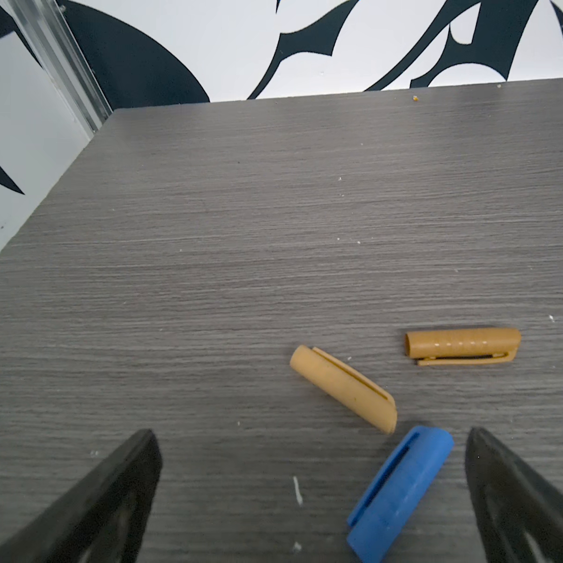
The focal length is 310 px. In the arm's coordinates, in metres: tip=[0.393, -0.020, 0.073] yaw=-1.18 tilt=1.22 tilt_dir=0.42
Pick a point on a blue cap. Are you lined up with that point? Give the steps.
Blue cap: pixel (400, 483)
Going straight down, the gripper lands at: (315, 494)
Offset right in the picture ≈ 0.035 m
Offset up in the picture ≈ 0.001 m
Picture right, in the arm's axes = (cos(yaw), sin(yaw)) = (cos(-1.18), sin(-1.18)) = (0.381, -0.925)
Picture up, in the arm's axes = (-sin(yaw), cos(yaw)) = (0.925, 0.381)
Move = offset right × picture right + offset up × picture up = 0.035 × (0.381, -0.925) + 0.001 × (0.925, 0.381) = (0.014, -0.032) m
Target = tip + move = (0.393, -0.020) + (0.014, -0.032) = (0.407, -0.052) m
Distance to move = √(0.014² + (-0.032)²) = 0.035 m
Lined up (within 0.02 m)? 0.035 ≥ 0.02, so no
